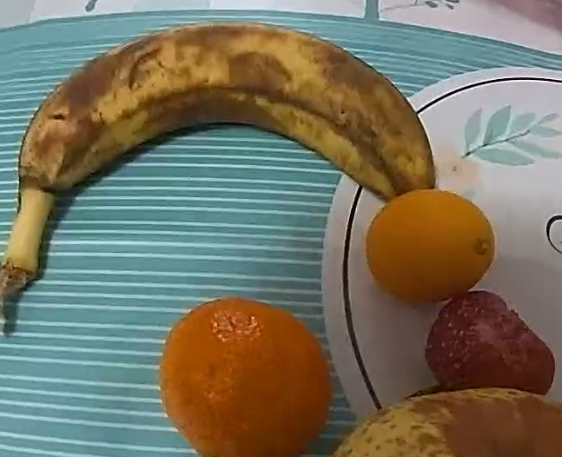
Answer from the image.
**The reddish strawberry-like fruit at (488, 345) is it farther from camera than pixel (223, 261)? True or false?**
False.

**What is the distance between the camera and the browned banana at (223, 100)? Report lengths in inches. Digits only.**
6.7

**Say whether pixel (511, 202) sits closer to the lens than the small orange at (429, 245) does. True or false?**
False.

